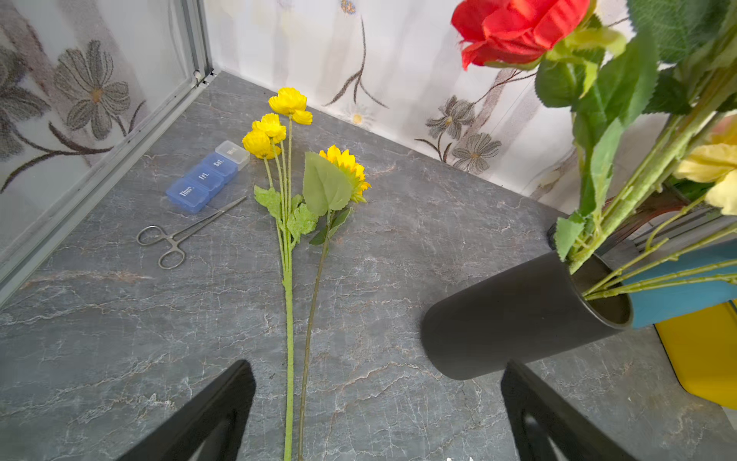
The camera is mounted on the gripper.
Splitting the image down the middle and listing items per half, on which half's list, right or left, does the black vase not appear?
left
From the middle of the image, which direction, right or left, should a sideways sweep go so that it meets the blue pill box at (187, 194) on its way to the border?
left
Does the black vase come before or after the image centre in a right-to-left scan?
before
